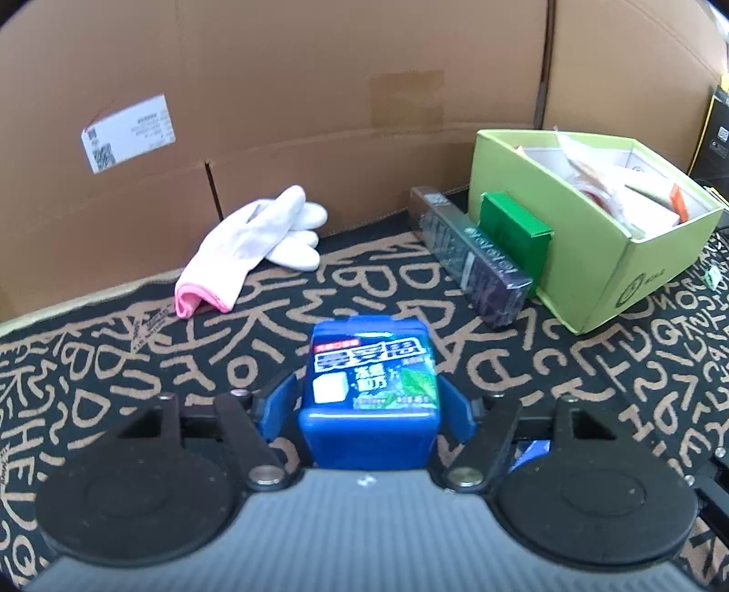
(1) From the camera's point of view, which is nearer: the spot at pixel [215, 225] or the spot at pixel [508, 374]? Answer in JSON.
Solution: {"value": "spot at pixel [508, 374]"}
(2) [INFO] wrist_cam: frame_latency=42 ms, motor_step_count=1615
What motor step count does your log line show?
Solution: The log line shows a motor step count of 1615.
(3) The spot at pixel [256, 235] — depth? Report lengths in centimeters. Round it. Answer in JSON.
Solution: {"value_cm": 27}
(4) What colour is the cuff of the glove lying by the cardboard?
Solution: The glove's cuff is pink.
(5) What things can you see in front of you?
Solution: I can see a blue package between my gripper's fingers, a white glove, a long dark box, a small green box, an open-topped bin and cardboard behind them.
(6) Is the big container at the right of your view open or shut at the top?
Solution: Open at the top
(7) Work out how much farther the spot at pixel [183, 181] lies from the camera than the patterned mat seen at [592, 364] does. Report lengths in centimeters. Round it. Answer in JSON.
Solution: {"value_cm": 5}
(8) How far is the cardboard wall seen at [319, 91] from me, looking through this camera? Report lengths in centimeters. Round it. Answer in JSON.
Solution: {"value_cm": 23}
